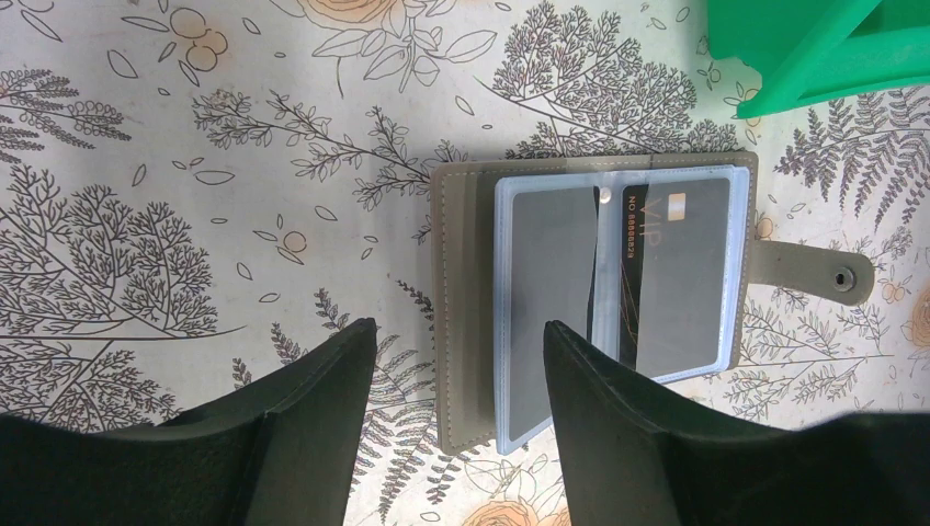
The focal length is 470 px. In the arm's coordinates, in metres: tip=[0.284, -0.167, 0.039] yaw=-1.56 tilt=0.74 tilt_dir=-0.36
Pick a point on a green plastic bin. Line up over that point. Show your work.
Green plastic bin: pixel (828, 49)
Going straight down, the gripper lands at: (452, 319)
Offset right in the image ≈ 0.116 m
Offset up in the image ≈ 0.087 m
Image right, in the arm's axes = (cos(yaw), sin(yaw)) = (cos(-1.56), sin(-1.56)) = (0.011, -1.000)
Image up, in the arm's axes = (-sin(yaw), cos(yaw)) = (1.000, 0.011)
Move = offset right × image right + offset up × image up = 0.116 × (0.011, -1.000) + 0.087 × (1.000, 0.011) = (0.088, -0.115) m
New position = tip + move = (0.284, -0.167) + (0.088, -0.115) = (0.372, -0.282) m
Length of the move = √(0.088² + (-0.115)²) = 0.145 m
Lined up to begin with (within 0.02 m)? 0.145 ≥ 0.02, so no
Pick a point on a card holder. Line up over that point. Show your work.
Card holder: pixel (463, 180)
Going straight down, the gripper lands at: (452, 319)
Offset right in the image ≈ 0.003 m
Offset up in the image ≈ 0.046 m
Image right, in the arm's axes = (cos(yaw), sin(yaw)) = (cos(-1.56), sin(-1.56)) = (0.011, -1.000)
Image up, in the arm's axes = (-sin(yaw), cos(yaw)) = (1.000, 0.011)
Move = offset right × image right + offset up × image up = 0.003 × (0.011, -1.000) + 0.046 × (1.000, 0.011) = (0.046, -0.002) m
New position = tip + move = (0.284, -0.167) + (0.046, -0.002) = (0.330, -0.169) m
Length of the move = √(0.046² + (-0.002)²) = 0.046 m
Lined up to begin with (within 0.02 m)? 0.046 ≥ 0.02, so no
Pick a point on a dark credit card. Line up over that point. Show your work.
Dark credit card: pixel (672, 254)
Going straight down, the gripper lands at: (452, 319)
Offset right in the image ≈ 0.100 m
Offset up in the image ≈ 0.015 m
Image right, in the arm's axes = (cos(yaw), sin(yaw)) = (cos(-1.56), sin(-1.56)) = (0.011, -1.000)
Image up, in the arm's axes = (-sin(yaw), cos(yaw)) = (1.000, 0.011)
Move = offset right × image right + offset up × image up = 0.100 × (0.011, -1.000) + 0.015 × (1.000, 0.011) = (0.016, -0.100) m
New position = tip + move = (0.284, -0.167) + (0.016, -0.100) = (0.300, -0.267) m
Length of the move = √(0.016² + (-0.100)²) = 0.101 m
Lined up to begin with (within 0.02 m)? 0.101 ≥ 0.02, so no
